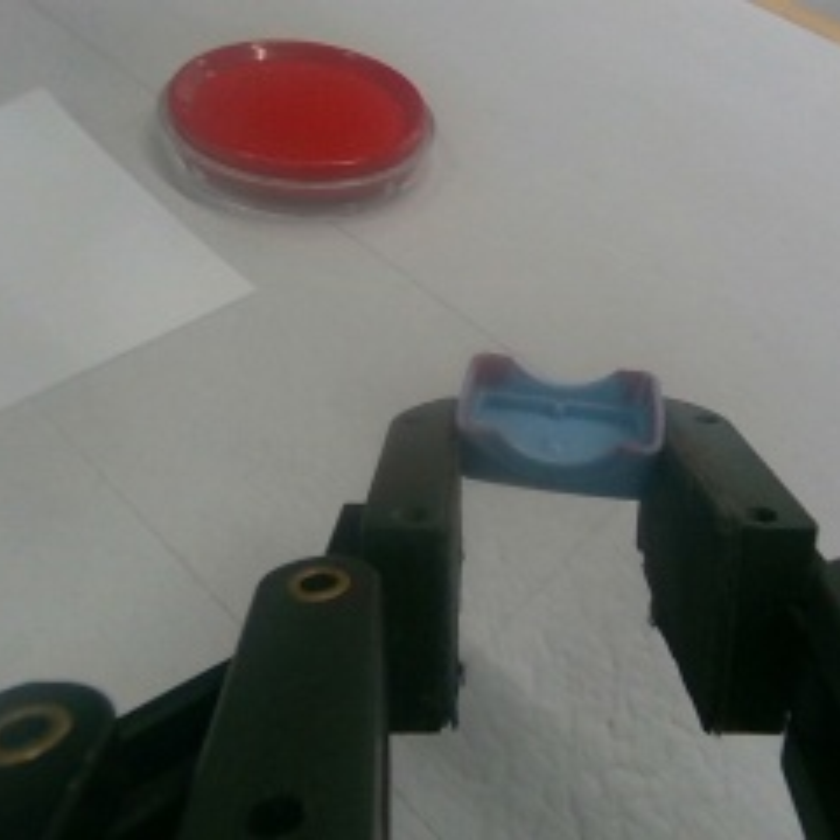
Lengthwise, the flexing blue plastic cap comes in at around two centimetres.
The camera sees the flexing blue plastic cap at a depth of eight centimetres.
